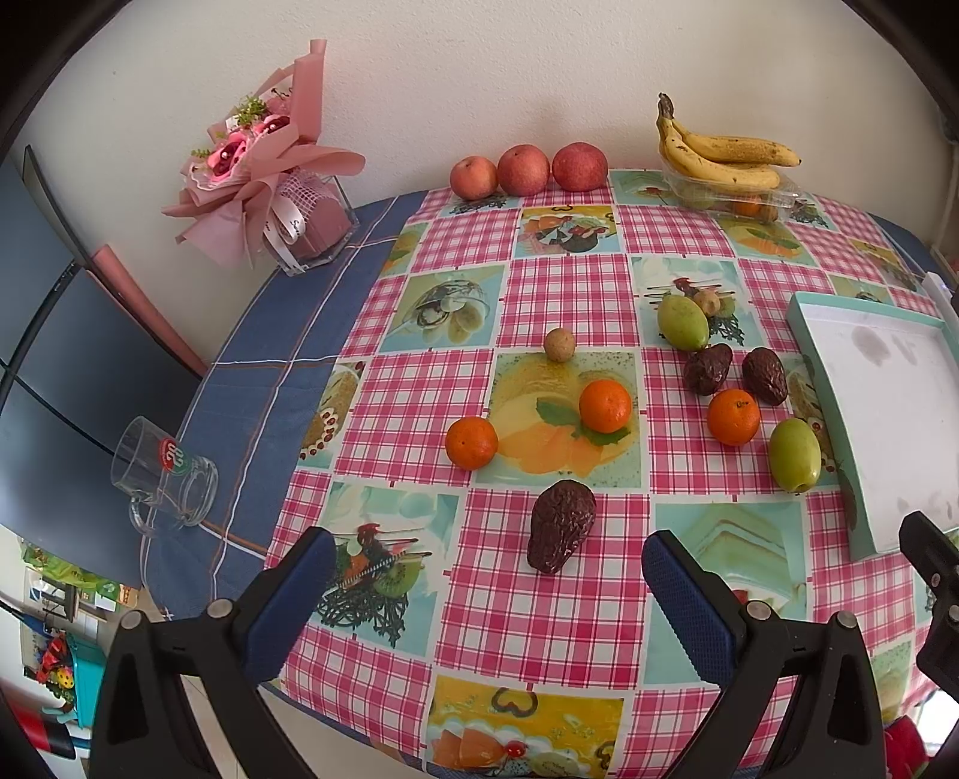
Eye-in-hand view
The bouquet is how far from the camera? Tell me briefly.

Looks like 11.1 in.

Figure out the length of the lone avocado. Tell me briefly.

close to 2.2 in

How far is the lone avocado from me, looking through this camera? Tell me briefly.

Close to 7.8 in.

